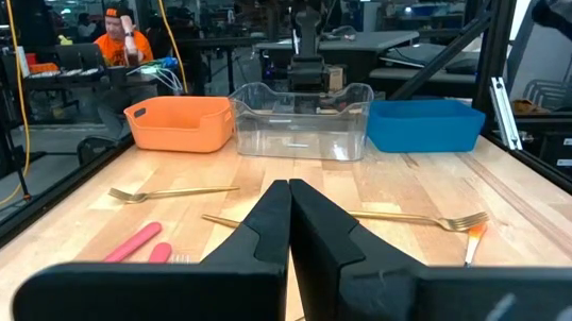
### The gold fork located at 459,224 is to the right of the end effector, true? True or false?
True.

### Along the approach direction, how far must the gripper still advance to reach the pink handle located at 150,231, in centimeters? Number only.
25.2

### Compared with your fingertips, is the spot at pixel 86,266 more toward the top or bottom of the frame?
Bottom.

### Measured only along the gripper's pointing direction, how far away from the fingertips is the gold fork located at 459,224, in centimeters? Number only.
24.4

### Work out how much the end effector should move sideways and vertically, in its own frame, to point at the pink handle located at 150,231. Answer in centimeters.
13.6 left / 19.7 down

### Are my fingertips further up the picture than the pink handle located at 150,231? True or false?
True.

